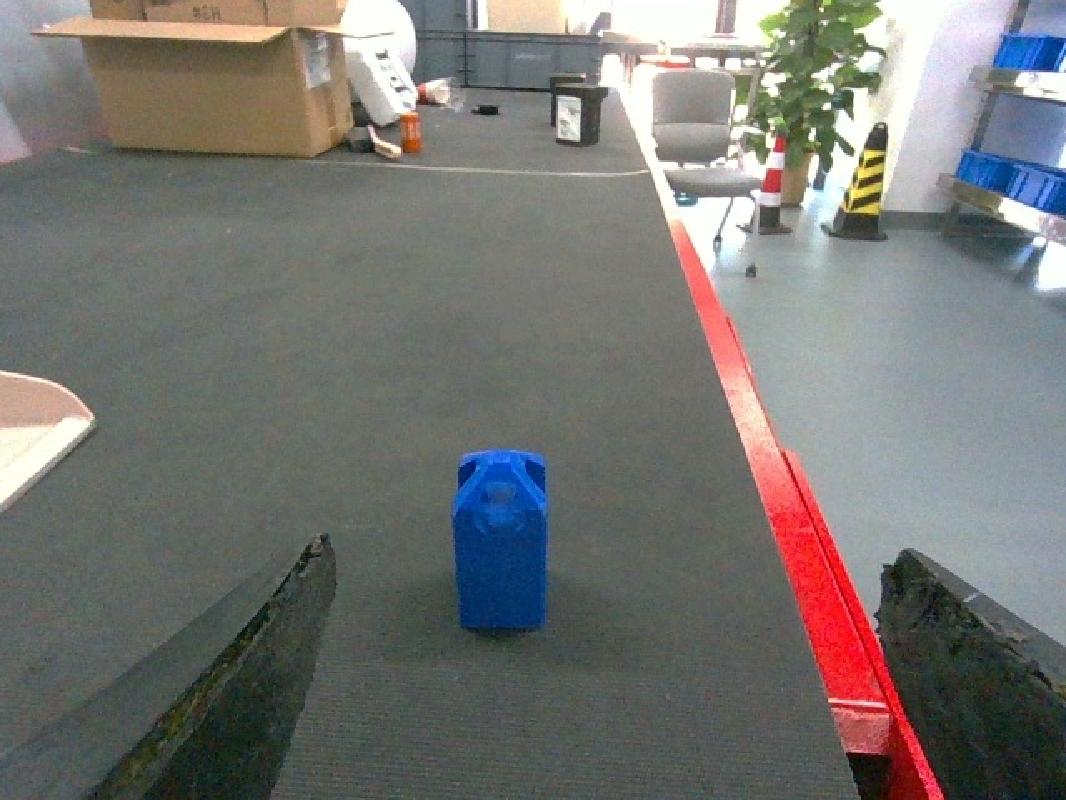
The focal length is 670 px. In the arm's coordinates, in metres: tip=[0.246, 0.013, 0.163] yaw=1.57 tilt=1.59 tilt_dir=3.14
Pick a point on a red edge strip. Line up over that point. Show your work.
Red edge strip: at (750, 449)
Where the gripper would land: below the image
Gap right in the image ≈ 0.147 m
Gap up in the image ≈ 0.359 m
Image right, in the arm's axes = (cos(yaw), sin(yaw)) = (cos(1.57), sin(1.57)) = (0.001, 1.000)
Image up, in the arm's axes = (-sin(yaw), cos(yaw)) = (-1.000, 0.001)
Move = gap right × image right + gap up × image up = 0.147 × (0.001, 1.000) + 0.359 × (-1.000, 0.001) = (-0.359, 0.147) m
New position = tip + move = (0.246, 0.013) + (-0.359, 0.147) = (-0.113, 0.160) m
Length of the move = √((-0.359)² + 0.147²) = 0.388 m
Lined up already (within 0.02 m)? 0.388 ≥ 0.02, so no
